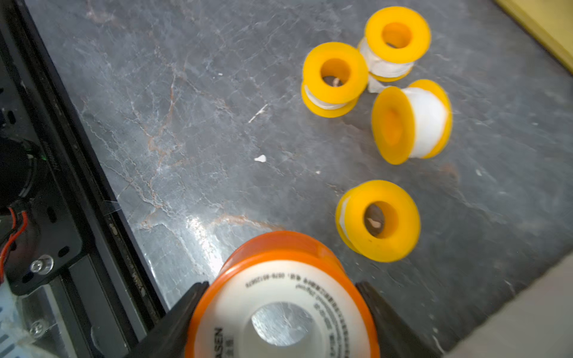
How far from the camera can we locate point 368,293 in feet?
0.245

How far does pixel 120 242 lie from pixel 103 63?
18.4 cm

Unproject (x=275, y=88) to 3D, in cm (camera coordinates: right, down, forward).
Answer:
(-0.5, -8.6, 20.6)

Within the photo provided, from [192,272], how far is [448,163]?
0.823 feet

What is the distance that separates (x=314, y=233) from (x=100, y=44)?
11.99 inches

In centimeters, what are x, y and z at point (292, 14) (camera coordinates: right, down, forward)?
(1.3, -16.9, 22.1)

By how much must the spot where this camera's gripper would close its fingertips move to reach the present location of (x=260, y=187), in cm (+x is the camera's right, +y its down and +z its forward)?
(-2.0, -4.3, 9.3)

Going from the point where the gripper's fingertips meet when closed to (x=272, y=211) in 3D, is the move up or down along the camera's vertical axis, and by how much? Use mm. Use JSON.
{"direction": "up", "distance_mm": 23}

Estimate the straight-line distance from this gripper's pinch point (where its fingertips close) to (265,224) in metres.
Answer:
0.089

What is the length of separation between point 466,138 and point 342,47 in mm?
141

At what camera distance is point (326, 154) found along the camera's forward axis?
0.191 metres

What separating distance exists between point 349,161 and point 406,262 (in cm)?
9.4

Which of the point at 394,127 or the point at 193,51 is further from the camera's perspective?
the point at 193,51

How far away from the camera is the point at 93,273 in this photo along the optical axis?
181mm

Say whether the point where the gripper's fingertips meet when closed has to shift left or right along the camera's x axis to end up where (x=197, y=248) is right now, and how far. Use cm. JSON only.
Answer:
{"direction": "left", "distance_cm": 7.6}

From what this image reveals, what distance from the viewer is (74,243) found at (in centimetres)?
17.6

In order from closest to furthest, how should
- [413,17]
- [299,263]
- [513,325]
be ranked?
[299,263]
[513,325]
[413,17]

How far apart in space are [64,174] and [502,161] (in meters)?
0.416

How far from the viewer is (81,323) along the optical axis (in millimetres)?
173

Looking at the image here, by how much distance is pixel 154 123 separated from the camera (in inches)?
8.11

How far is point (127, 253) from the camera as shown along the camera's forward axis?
18.6cm

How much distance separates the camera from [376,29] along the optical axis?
185 mm

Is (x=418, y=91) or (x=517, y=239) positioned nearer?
(x=418, y=91)

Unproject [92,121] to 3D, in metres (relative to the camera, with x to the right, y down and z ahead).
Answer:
(-0.198, -0.056, 0.210)

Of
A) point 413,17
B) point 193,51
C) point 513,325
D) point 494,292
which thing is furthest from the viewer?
point 193,51

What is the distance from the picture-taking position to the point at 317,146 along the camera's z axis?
19.3 cm

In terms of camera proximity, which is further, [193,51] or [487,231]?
[193,51]
